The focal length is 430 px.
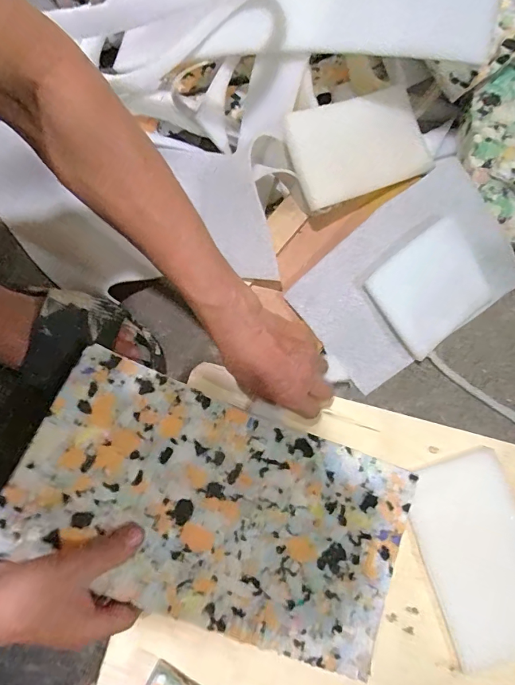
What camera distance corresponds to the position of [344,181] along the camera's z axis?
1.662 feet

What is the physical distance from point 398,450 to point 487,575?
0.477 feet

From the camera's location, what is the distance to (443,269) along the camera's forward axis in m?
0.486

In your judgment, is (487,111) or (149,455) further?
(487,111)

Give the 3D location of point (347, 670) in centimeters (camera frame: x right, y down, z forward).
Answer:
(7.9, 28.8, 38.5)

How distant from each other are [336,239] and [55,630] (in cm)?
44.7

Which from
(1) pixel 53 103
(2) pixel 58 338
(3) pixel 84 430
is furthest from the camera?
(2) pixel 58 338

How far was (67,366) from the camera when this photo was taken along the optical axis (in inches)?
17.45

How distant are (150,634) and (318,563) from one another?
18.0 cm

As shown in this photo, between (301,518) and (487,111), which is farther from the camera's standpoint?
(487,111)

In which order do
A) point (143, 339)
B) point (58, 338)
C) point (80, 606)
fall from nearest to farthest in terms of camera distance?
1. point (80, 606)
2. point (58, 338)
3. point (143, 339)

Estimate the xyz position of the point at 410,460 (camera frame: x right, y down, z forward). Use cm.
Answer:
(16.5, 12.7, 46.6)

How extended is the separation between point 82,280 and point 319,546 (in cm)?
37.3

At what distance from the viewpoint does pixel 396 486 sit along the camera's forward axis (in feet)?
1.382

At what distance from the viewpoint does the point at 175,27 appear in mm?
459

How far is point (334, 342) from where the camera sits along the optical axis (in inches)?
19.13

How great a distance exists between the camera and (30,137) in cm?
28.6

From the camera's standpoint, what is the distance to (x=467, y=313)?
0.499m

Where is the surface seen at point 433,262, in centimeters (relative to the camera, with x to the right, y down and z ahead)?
(20.0, -9.2, 48.5)

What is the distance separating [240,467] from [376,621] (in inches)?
7.32

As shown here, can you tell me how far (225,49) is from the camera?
1.518 feet

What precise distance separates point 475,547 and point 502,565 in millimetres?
29
